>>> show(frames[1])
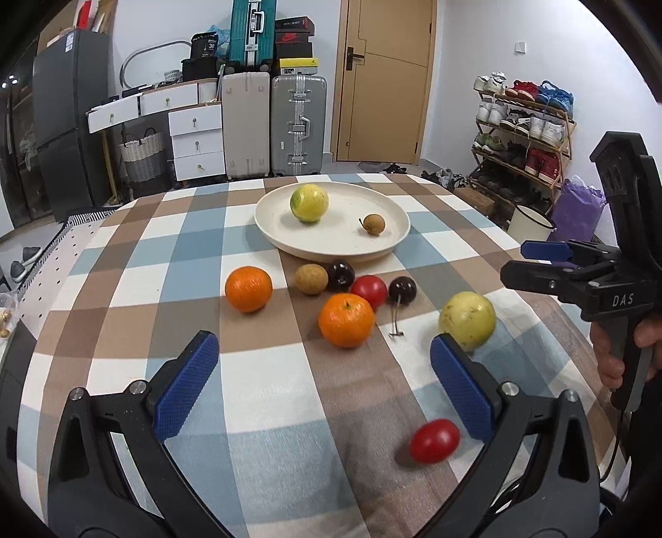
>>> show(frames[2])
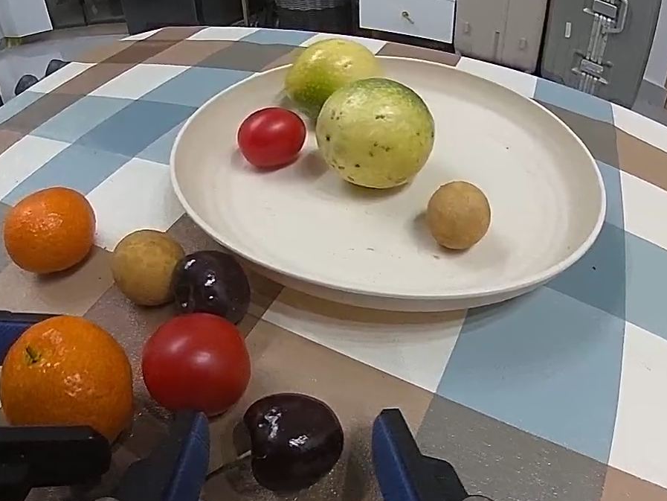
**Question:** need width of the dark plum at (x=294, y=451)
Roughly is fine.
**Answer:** 3 centimetres

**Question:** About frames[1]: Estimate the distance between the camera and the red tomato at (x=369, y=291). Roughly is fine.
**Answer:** 24 centimetres

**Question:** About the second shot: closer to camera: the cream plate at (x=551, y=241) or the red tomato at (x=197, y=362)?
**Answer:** the red tomato

